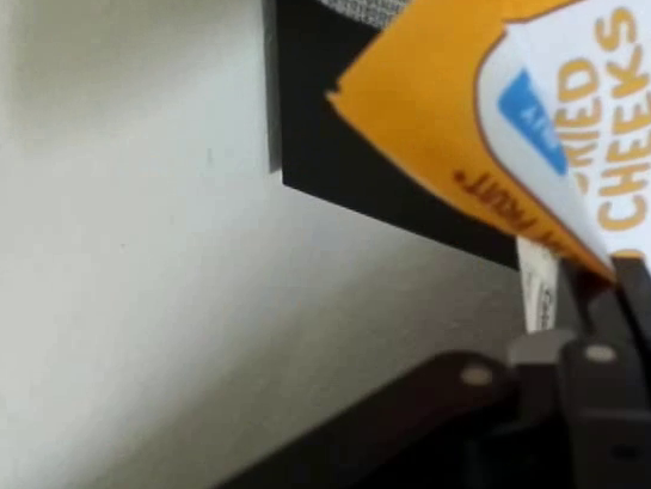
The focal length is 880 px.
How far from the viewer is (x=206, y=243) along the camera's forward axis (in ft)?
1.404

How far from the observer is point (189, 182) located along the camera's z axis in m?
0.405

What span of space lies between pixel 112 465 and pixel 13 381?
8.9 cm

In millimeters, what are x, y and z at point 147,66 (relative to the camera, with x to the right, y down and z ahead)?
(-70, -71, 362)

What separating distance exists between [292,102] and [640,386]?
33.0cm

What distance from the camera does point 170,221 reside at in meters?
0.404

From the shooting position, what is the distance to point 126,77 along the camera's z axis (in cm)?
35.5

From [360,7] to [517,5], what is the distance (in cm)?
24.6

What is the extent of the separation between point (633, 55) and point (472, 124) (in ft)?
0.113

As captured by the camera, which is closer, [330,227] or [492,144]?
[492,144]

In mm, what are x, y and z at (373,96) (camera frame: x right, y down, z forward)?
(8, -23, 137)

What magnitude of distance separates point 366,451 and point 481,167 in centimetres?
5.1

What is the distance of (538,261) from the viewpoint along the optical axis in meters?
0.162

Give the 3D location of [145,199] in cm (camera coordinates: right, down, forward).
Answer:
(-7.5, -2.0, 38.6)

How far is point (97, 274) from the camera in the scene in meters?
0.381

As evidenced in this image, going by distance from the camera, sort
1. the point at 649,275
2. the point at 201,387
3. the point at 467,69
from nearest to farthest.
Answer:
the point at 467,69 → the point at 649,275 → the point at 201,387

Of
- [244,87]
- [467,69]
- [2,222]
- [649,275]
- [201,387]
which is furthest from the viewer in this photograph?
[201,387]

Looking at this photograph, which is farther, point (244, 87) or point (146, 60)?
point (244, 87)

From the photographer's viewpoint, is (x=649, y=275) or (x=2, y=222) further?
(x=2, y=222)

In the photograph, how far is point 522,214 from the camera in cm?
14.2

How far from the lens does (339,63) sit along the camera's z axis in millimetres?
400

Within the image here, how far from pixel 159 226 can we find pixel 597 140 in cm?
28.4

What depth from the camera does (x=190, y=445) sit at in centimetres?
47.8
